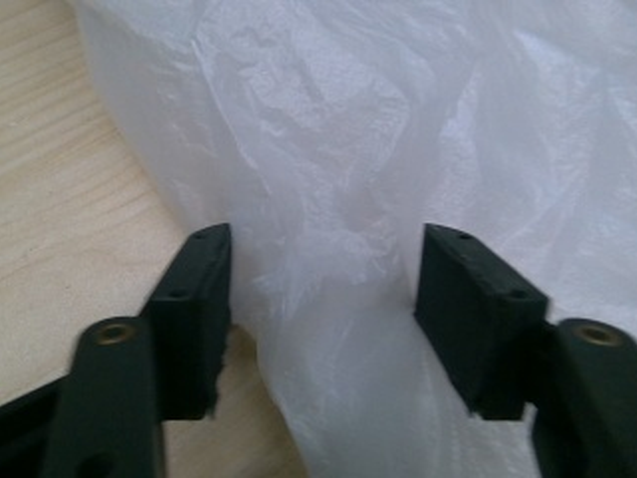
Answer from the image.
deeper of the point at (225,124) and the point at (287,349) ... point at (225,124)
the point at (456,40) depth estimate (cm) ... 14
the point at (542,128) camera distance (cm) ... 13
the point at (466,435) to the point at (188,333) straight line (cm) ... 6
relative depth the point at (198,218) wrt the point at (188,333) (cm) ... 3
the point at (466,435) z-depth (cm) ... 9
